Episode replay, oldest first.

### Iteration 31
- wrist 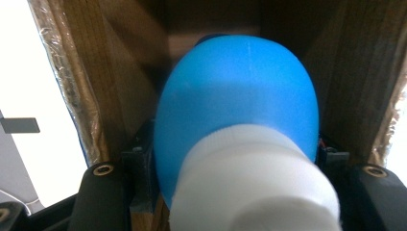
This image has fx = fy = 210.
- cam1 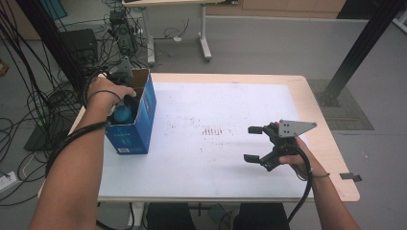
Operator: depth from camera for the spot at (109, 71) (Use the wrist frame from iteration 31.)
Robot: 0.069 m
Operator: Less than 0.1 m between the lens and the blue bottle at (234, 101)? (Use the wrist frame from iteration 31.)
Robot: Yes

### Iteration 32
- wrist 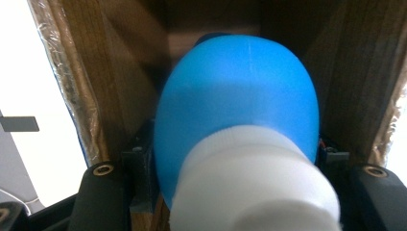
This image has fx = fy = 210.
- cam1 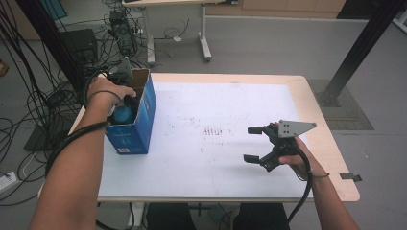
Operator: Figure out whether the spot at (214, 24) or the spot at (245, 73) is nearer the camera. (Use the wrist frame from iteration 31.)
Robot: The spot at (245, 73)
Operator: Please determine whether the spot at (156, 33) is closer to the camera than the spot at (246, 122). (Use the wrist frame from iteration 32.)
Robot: No
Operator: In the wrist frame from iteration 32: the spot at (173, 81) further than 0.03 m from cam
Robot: Yes
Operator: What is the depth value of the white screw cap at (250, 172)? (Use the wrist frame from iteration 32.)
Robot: 0.048 m
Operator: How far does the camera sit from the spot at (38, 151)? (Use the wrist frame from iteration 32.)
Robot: 0.273 m
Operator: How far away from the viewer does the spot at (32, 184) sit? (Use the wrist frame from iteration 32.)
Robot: 0.313 m
